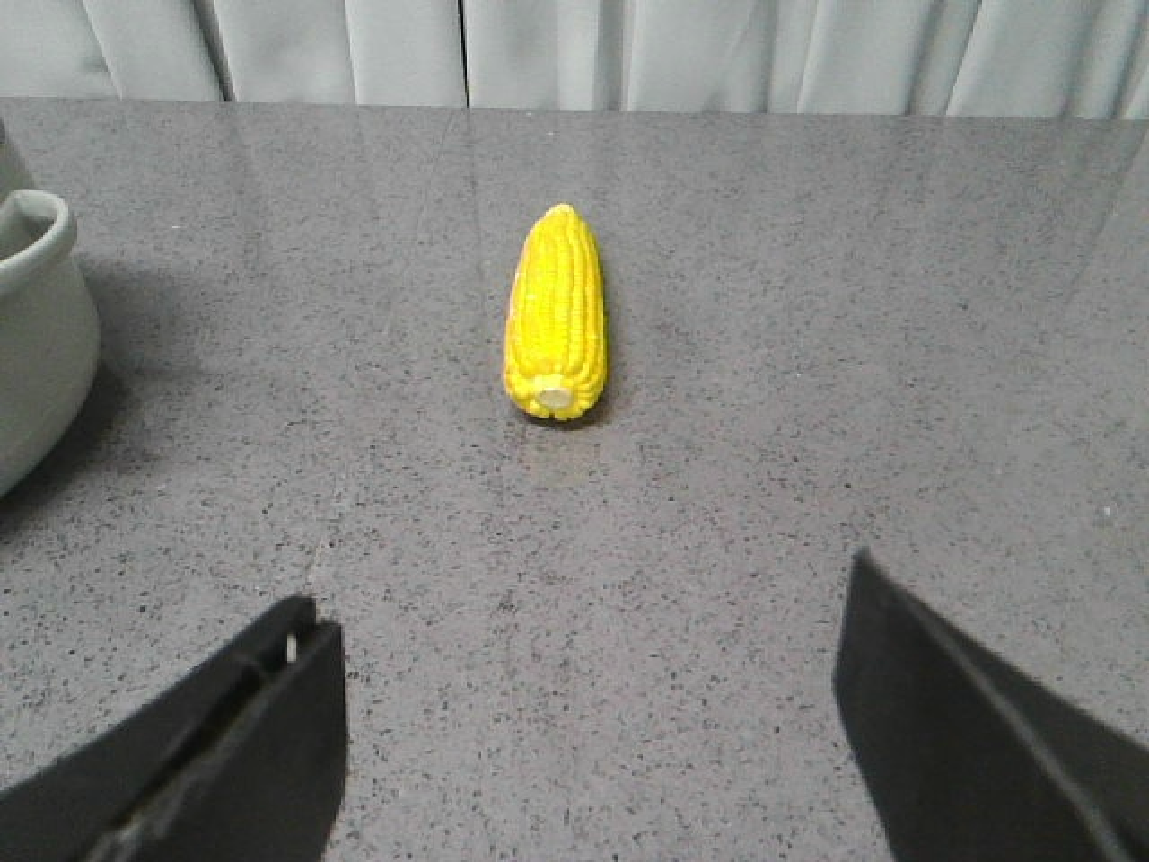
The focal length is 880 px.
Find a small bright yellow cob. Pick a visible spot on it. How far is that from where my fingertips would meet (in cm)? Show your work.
Where the fingertips would meet: pixel (591, 652), depth ≈ 11.7 cm
Small bright yellow cob: pixel (557, 322), depth ≈ 43.6 cm
Ahead = object depth − fingertip depth = 43.6 − 11.7 = 31.9 cm
Right of the fingertips ≈ -0.9 cm
Down from the fingertips ≈ -7.5 cm
Total distance = √(ahead² + right² + down²) = √(31.9² + (-0.9)² + (-7.5)²) = 32.8 cm
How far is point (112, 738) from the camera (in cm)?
8.1
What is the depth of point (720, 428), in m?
0.443
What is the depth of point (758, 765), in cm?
31.3
